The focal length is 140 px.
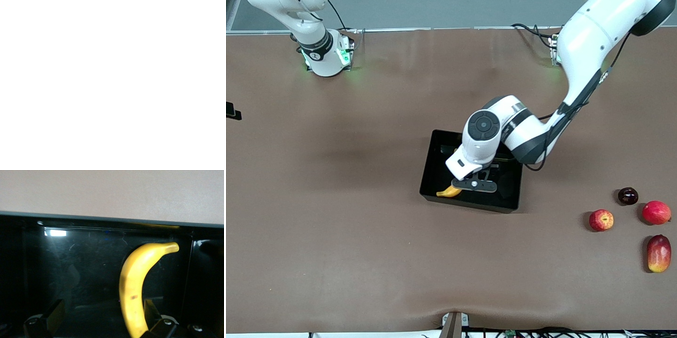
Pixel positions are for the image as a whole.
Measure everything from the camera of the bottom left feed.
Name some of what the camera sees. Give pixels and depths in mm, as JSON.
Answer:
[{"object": "banana", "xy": [135, 285], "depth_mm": 210}]

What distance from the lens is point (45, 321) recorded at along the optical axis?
11.3cm

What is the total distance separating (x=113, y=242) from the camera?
236 mm

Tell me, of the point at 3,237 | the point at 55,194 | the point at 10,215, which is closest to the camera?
the point at 10,215

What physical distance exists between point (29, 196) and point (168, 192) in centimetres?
22.9

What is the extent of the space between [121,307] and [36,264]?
0.167m

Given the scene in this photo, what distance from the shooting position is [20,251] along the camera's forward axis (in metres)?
0.229

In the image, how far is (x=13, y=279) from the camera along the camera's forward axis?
221 mm

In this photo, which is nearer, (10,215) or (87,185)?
(10,215)

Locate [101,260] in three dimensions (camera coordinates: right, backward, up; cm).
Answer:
(-2.0, -24.1, -0.8)

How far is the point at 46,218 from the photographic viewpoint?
13.6 cm

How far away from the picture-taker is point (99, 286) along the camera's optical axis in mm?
248

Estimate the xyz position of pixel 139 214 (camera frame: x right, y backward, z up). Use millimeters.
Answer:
(45, -228, 70)

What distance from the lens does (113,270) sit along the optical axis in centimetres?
24.4

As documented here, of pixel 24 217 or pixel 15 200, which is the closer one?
pixel 24 217

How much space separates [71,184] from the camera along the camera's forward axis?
0.219m

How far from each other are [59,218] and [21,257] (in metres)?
0.148

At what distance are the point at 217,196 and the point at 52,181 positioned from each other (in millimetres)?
276
